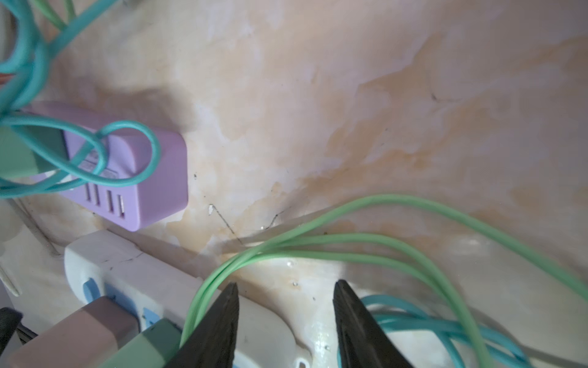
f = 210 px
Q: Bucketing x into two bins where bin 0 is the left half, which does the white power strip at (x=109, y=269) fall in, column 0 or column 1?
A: column 0
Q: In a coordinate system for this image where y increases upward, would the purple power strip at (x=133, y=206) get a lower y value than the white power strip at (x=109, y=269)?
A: no
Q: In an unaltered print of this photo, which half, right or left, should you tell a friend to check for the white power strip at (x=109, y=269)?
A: left
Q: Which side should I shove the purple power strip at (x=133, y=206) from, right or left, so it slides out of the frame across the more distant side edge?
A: left
